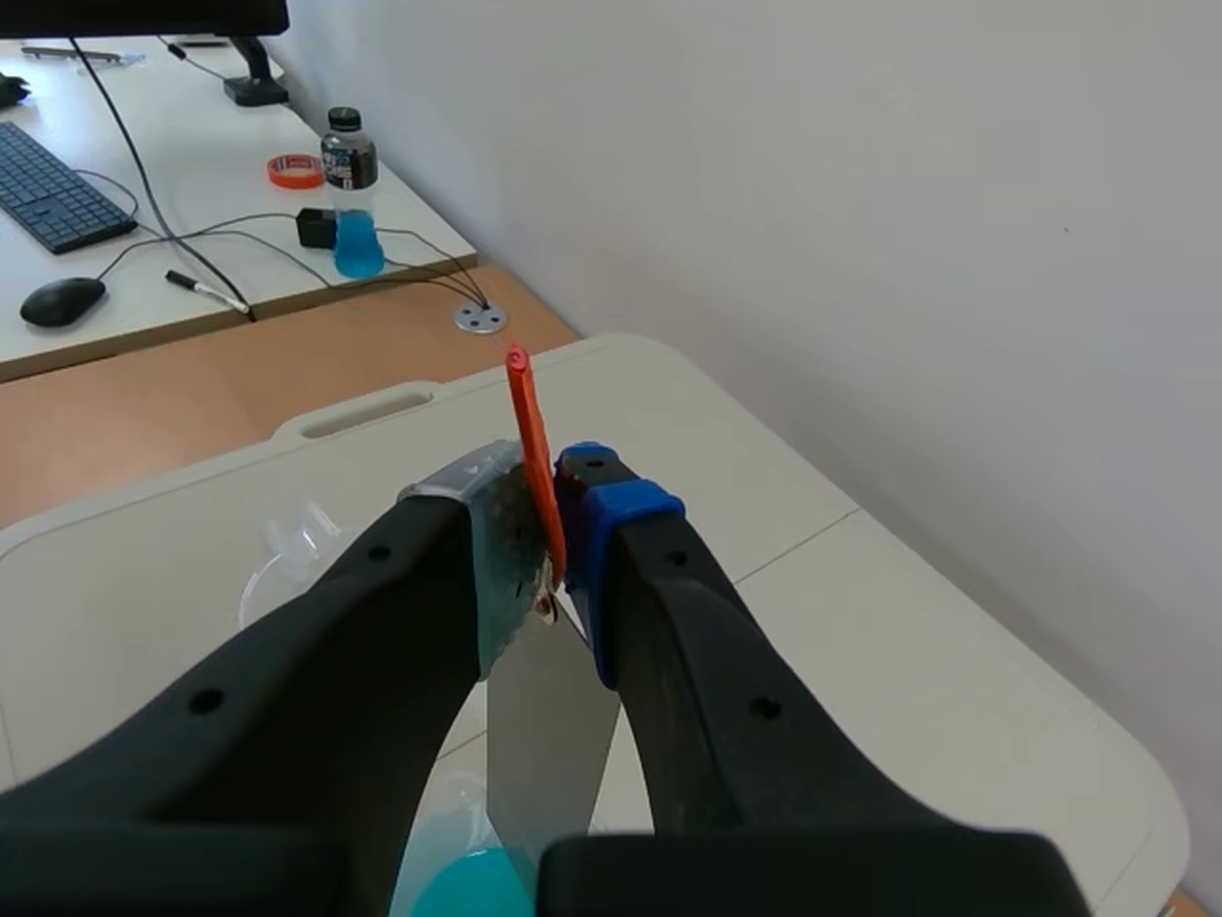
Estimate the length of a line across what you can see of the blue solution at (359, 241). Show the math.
Physical span ≈ 9.2 cm
Edges: (359, 211), (359, 277)
Span in the image = 277 − 211 = 66 px
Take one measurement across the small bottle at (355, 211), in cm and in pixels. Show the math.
Physical span ≈ 22.5 cm
Edges: (343, 108), (364, 277)
Span in the image = √((364 − 343)² + (277 − 108)²) = 170 px
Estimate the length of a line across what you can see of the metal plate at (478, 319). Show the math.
Physical span ≈ 7.4 cm
Edges: (453, 318), (506, 318)
Span in the image = 506 − 453 = 53 px
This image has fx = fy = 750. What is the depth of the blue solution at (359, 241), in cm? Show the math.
Distance from the camera = focal length × physical span / span in the image = 750 × 9.2 / 66 = 104.5 cm
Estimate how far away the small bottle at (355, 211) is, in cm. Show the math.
Distance from the camera = focal length × physical span / span in the image = 750 × 22.5 / 170 = 99.3 cm
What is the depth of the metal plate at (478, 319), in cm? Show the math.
Distance from the camera = focal length × physical span / span in the image = 750 × 7.4 / 53 = 104.7 cm
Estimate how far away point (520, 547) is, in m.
0.12
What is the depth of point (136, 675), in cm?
40.1
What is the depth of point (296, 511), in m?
0.50
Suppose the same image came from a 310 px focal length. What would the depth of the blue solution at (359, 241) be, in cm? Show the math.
Distance from the camera = focal length × physical span / span in the image = 310 × 9.2 / 66 = 43.2 cm
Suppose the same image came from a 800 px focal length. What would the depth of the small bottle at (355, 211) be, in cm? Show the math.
Distance from the camera = focal length × physical span / span in the image = 800 × 22.5 / 170 = 105.9 cm
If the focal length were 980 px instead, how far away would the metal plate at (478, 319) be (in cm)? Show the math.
Distance from the camera = focal length × physical span / span in the image = 980 × 7.4 / 53 = 136.8 cm
